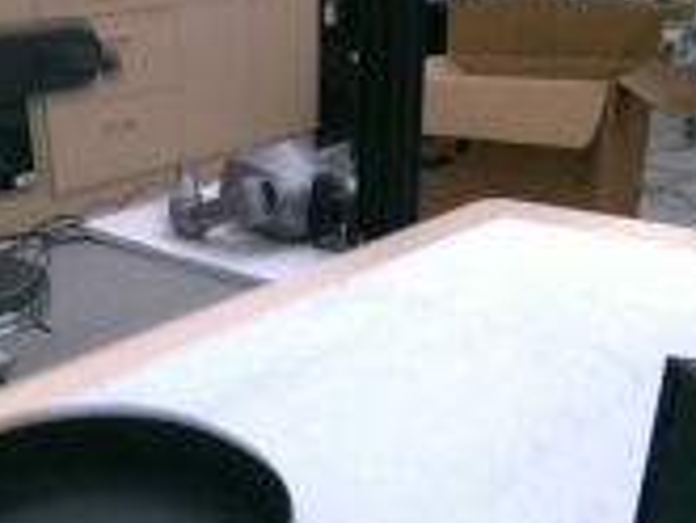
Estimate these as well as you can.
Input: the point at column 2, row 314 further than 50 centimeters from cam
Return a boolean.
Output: true
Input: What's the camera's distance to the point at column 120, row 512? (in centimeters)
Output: 36.0 centimeters
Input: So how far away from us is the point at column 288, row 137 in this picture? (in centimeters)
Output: 376.5 centimeters
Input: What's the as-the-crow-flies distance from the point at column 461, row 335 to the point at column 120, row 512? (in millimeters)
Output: 248 millimeters
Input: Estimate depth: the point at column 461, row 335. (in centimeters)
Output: 54.5 centimeters
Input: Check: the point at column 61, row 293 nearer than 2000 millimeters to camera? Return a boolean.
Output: false
